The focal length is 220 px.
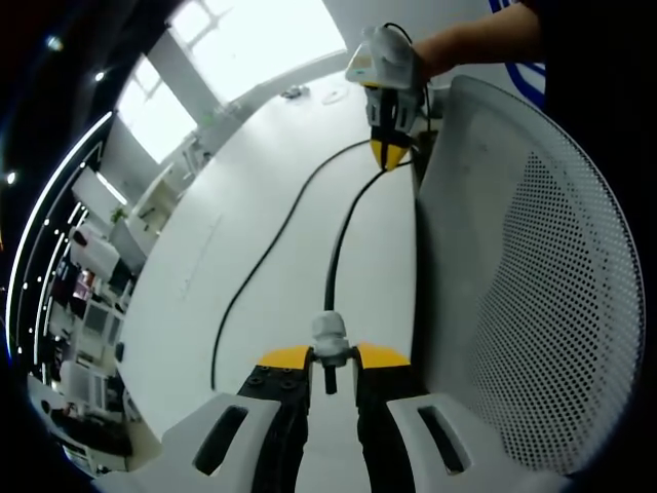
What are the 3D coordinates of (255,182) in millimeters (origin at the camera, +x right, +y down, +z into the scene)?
(-252, -218, 654)

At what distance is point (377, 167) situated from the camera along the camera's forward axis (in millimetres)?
452

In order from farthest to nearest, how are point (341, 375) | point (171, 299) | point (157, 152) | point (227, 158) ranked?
point (157, 152)
point (227, 158)
point (171, 299)
point (341, 375)

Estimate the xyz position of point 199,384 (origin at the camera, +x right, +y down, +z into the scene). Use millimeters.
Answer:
(-274, 280, 322)

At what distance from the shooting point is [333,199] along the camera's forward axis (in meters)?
0.449

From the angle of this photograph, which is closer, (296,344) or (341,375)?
(341,375)

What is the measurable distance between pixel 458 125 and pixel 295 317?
366 millimetres

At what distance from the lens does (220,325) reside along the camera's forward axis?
0.384 meters

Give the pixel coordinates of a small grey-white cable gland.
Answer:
[331, 336]

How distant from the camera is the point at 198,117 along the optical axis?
79.97 inches

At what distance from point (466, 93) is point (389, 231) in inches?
9.69

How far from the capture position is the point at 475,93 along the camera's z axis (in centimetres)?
15.6

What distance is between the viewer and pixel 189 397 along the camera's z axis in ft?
1.017

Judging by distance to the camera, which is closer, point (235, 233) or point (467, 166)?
point (467, 166)

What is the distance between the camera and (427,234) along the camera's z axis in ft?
1.031

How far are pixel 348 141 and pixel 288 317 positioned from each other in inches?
19.34

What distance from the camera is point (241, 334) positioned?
0.353 meters

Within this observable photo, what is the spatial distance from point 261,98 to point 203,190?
5.593 feet
